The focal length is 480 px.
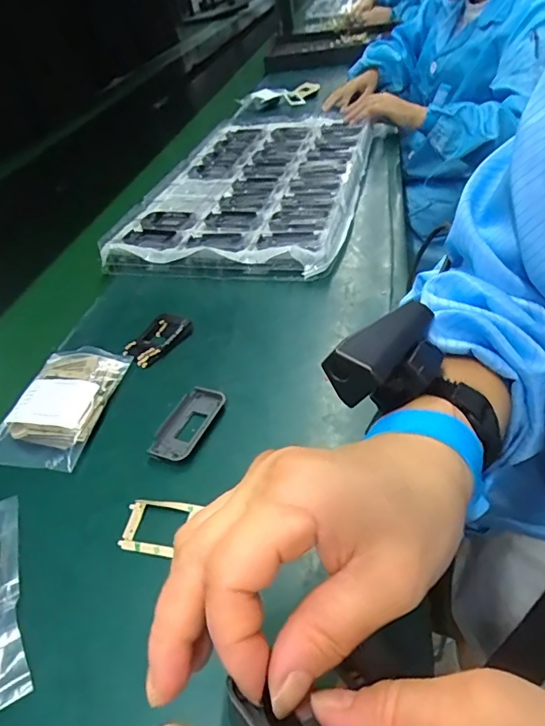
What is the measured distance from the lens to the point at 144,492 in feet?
1.151

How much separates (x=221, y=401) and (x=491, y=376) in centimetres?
21.9

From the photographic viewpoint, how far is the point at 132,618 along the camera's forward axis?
0.290 meters

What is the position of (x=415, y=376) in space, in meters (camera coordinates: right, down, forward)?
(0.072, 0.007, 0.240)

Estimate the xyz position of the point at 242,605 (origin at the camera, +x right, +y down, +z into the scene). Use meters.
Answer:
(-0.010, 0.082, 0.161)

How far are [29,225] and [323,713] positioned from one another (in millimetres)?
1193

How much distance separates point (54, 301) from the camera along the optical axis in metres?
0.615

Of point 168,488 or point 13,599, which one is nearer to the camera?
point 13,599

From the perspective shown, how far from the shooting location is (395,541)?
6.67 inches

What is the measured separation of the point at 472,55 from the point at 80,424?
100.0cm

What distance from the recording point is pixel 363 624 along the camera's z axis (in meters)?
0.167

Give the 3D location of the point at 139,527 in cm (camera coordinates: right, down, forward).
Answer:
(-9.3, 11.4, 33.0)

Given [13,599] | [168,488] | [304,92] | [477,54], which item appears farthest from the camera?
[304,92]

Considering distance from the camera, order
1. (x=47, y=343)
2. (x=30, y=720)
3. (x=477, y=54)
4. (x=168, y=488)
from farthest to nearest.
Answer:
1. (x=477, y=54)
2. (x=47, y=343)
3. (x=168, y=488)
4. (x=30, y=720)

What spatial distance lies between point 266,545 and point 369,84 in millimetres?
1117

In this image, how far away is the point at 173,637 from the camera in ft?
0.563

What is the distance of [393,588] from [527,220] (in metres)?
0.210

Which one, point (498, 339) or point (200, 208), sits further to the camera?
point (200, 208)

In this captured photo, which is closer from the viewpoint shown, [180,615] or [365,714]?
[365,714]

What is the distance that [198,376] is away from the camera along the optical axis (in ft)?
1.463

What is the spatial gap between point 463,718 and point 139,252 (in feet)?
1.844

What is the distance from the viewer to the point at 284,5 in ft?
5.363

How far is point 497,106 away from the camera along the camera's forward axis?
0.831 metres
